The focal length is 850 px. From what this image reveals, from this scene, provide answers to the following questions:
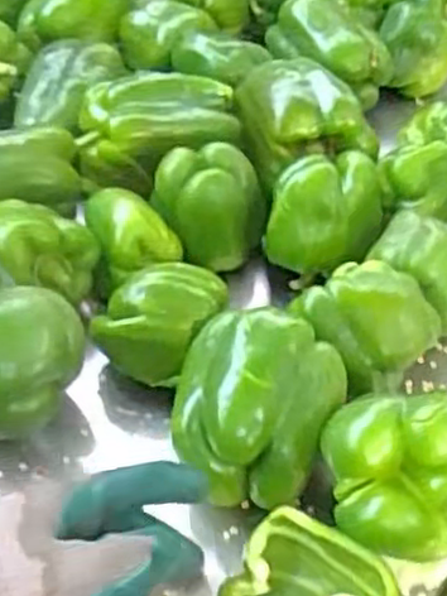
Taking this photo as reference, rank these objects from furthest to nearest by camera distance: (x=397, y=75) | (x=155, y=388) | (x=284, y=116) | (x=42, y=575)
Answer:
1. (x=397, y=75)
2. (x=284, y=116)
3. (x=155, y=388)
4. (x=42, y=575)

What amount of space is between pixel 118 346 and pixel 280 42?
380 millimetres

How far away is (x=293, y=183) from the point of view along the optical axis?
602mm

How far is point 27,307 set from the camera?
0.499m

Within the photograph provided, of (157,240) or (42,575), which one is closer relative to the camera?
(42,575)

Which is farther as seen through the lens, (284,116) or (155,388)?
(284,116)

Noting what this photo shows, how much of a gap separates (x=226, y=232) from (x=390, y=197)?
0.133 m

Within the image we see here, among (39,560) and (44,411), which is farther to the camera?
(44,411)

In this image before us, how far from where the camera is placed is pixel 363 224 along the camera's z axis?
0.607 meters

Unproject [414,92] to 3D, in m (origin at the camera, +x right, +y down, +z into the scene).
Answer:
(0.188, -0.202, 0.821)

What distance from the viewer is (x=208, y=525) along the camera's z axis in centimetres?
49.6

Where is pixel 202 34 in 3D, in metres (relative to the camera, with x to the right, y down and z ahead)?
(-0.017, -0.226, 0.728)

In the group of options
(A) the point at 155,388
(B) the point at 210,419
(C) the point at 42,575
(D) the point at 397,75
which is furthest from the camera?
(D) the point at 397,75

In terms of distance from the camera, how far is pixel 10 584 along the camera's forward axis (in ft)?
1.158

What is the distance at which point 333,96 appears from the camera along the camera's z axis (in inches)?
25.60

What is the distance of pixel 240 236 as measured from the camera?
24.62 inches

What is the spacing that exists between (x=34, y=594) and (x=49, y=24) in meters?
0.538

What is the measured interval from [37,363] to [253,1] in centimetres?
50.1

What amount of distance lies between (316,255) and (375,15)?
363mm

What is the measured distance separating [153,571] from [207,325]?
16.1 centimetres

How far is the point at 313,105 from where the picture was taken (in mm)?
649

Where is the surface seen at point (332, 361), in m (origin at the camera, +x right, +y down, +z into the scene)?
(0.065, 0.038, 0.497)

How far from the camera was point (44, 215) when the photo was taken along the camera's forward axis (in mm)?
571
